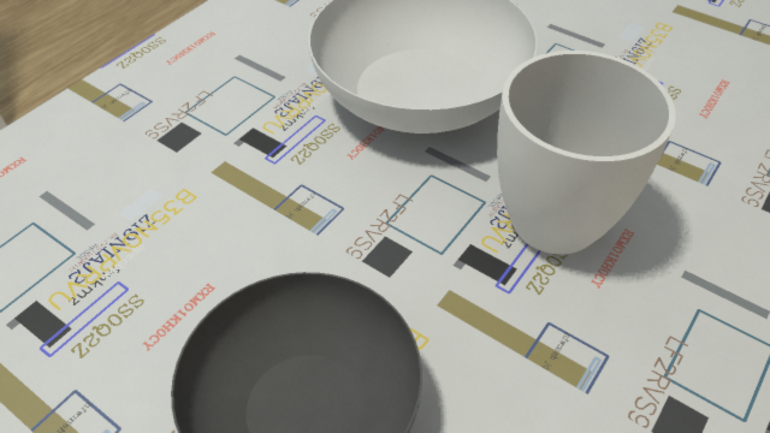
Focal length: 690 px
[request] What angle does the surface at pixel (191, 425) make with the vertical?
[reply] 28 deg
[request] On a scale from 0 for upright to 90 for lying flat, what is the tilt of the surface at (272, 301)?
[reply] 25 deg
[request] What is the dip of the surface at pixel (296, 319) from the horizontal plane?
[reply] 42 deg
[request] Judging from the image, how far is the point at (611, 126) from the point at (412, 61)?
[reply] 20 centimetres
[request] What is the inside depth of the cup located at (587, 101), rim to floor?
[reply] 10 centimetres
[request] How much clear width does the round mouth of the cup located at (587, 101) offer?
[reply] 9 centimetres
